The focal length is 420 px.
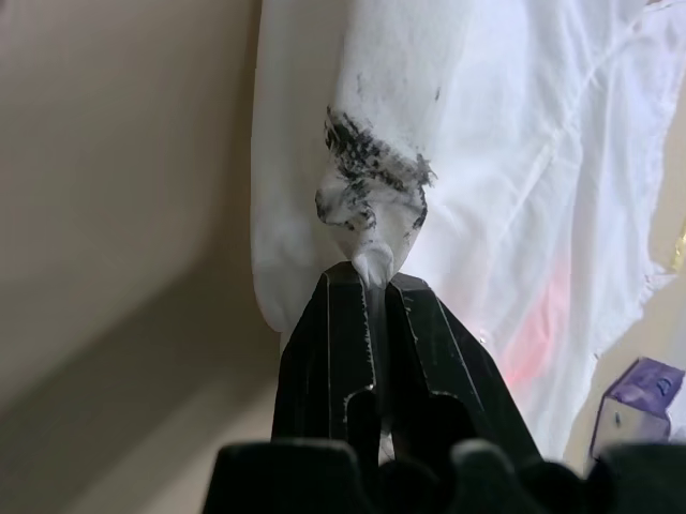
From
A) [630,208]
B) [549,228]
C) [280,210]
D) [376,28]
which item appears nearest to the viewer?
[376,28]

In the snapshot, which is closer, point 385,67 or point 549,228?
point 385,67

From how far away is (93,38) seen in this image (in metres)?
0.073

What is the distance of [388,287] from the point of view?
0.077m

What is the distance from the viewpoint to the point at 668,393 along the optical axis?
0.437m

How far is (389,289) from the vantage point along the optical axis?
0.250 ft

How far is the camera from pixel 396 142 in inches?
2.88

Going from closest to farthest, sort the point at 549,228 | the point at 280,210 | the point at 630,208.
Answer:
1. the point at 280,210
2. the point at 549,228
3. the point at 630,208

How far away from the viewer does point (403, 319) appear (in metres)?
0.071

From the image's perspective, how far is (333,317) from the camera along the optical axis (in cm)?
6.9

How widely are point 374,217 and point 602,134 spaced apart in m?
0.204

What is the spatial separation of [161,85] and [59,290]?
4.4 centimetres

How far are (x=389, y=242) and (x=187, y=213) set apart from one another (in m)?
0.045

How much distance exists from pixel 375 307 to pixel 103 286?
5.5cm

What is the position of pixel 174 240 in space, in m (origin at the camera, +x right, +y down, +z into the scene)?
(-0.035, -0.003, 0.092)

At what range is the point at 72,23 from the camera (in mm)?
71

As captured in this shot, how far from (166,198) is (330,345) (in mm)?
49

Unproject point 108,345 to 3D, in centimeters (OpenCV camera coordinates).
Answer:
(-4.8, 2.0, 8.9)

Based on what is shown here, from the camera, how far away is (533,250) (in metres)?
0.190

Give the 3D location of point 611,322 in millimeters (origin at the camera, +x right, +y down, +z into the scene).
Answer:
(202, 51, 309)

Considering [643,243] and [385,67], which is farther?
[643,243]

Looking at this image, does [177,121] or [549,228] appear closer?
[177,121]
